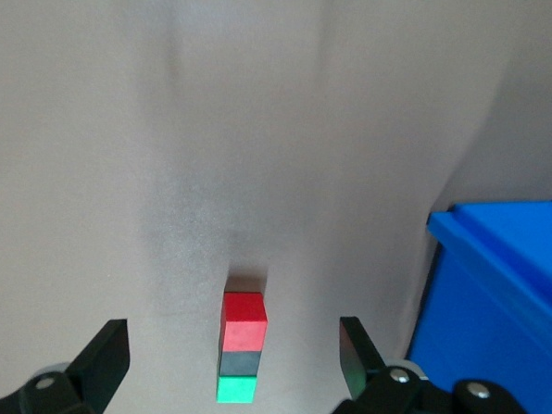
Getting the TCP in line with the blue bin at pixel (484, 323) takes 17.7cm right and 4.6cm down.
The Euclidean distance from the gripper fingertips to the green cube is 20.2cm.
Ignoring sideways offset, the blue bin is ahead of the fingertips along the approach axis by 8.9cm.
